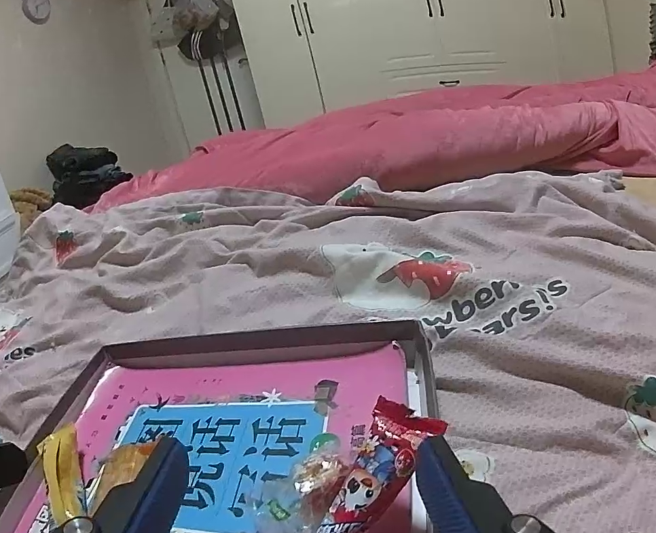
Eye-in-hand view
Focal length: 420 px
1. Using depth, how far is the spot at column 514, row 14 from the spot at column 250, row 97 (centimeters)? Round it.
Somewhere around 203 cm.
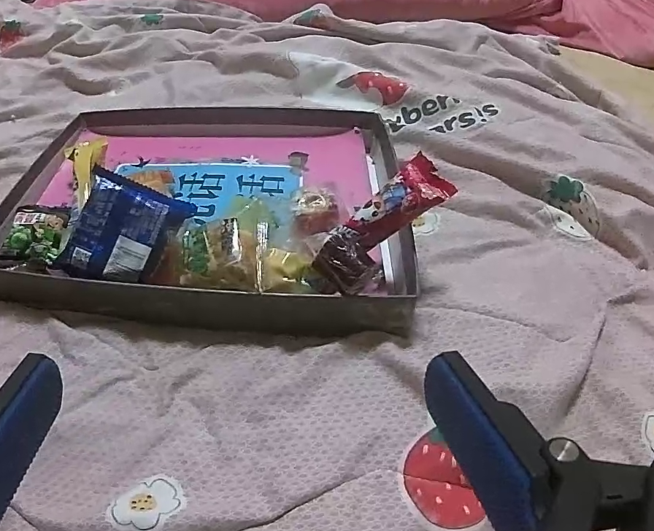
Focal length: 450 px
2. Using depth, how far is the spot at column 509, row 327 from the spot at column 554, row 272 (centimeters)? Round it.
Somewhere around 7 cm.
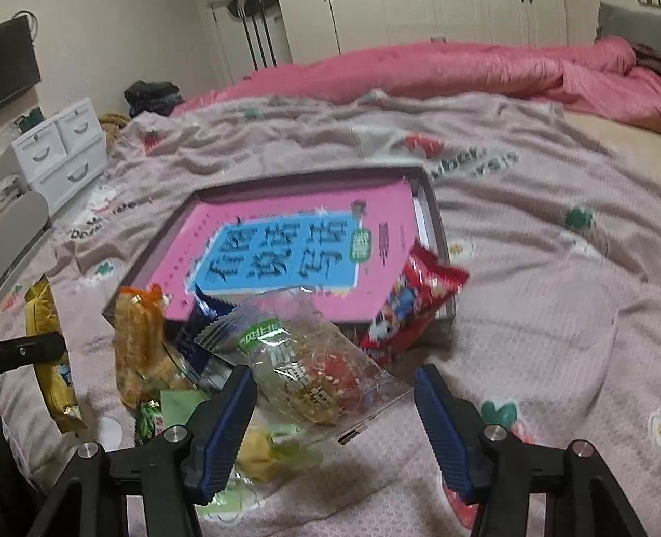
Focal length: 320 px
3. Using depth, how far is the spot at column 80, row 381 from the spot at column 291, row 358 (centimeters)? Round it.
Somewhere around 26 cm.
